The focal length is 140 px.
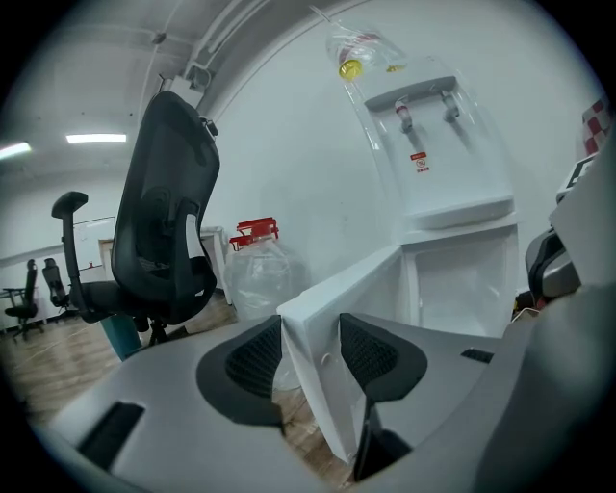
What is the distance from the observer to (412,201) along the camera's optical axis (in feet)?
0.852

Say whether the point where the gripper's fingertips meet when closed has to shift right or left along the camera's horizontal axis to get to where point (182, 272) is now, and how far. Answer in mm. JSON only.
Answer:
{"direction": "left", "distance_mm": 376}

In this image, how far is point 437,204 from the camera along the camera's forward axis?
9.24 inches

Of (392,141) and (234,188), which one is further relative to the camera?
(234,188)

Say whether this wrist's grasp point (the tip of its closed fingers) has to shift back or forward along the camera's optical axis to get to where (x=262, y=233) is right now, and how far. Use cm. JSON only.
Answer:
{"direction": "forward", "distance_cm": 27.2}

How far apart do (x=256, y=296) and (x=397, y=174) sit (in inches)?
16.47

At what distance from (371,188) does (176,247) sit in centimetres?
72.0

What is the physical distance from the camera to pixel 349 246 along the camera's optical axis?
633mm

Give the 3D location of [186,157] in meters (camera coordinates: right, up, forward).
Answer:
(-0.450, 0.324, 0.390)

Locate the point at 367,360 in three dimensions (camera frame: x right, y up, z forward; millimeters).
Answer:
(32, -64, 65)

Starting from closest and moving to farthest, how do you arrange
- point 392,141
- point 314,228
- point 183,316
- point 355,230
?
point 392,141, point 183,316, point 355,230, point 314,228

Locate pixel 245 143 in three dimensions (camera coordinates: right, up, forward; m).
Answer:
(-0.504, 0.817, 0.976)

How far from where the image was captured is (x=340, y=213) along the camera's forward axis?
2.090 ft

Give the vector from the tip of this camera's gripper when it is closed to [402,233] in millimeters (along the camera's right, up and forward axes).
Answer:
(180, 77, 151)

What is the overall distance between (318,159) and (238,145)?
87.6cm

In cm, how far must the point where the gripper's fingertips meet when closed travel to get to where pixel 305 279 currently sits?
26.6

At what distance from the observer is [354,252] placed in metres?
0.624

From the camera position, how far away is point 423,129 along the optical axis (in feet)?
0.716

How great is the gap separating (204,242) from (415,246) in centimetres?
152.9

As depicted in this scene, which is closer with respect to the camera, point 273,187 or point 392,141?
point 392,141

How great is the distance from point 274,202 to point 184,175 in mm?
513

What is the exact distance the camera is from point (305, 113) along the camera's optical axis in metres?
0.647

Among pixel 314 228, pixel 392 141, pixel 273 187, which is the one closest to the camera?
pixel 392 141

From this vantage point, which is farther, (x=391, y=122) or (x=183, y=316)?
(x=183, y=316)

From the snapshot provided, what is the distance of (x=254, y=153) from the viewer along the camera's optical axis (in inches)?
36.29

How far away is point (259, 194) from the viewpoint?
0.932 metres

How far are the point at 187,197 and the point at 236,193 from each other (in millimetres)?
710
